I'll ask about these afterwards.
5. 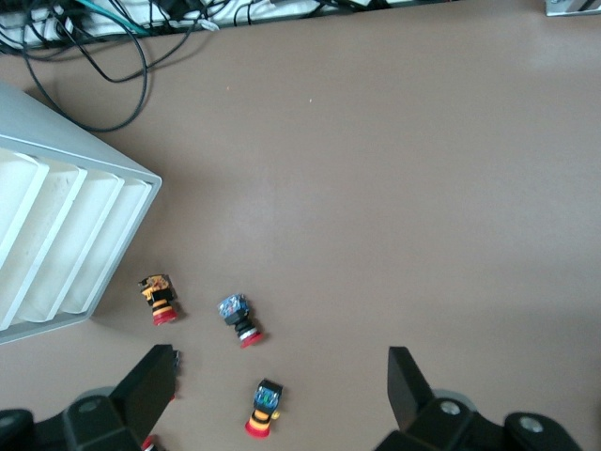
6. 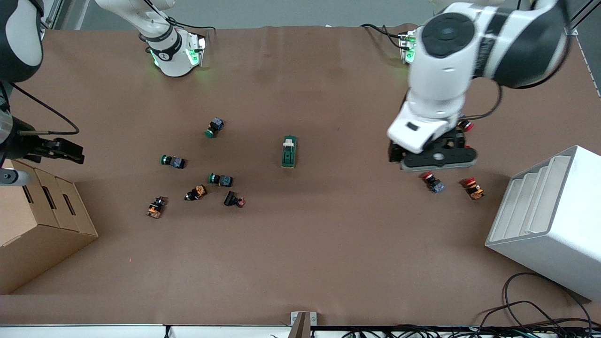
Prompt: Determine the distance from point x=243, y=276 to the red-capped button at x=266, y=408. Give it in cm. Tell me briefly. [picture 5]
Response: The straight-line distance between point x=243, y=276 and the red-capped button at x=266, y=408 is 19.8 cm.

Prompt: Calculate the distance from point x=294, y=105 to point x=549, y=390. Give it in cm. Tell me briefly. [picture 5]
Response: In the real scene, point x=294, y=105 and point x=549, y=390 are separated by 53.3 cm, point to point.

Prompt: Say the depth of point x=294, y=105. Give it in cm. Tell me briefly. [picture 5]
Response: The camera is separated from point x=294, y=105 by 55.9 cm.

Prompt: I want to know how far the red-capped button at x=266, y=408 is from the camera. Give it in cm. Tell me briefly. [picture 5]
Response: The distance from the camera to the red-capped button at x=266, y=408 is 52.8 cm.

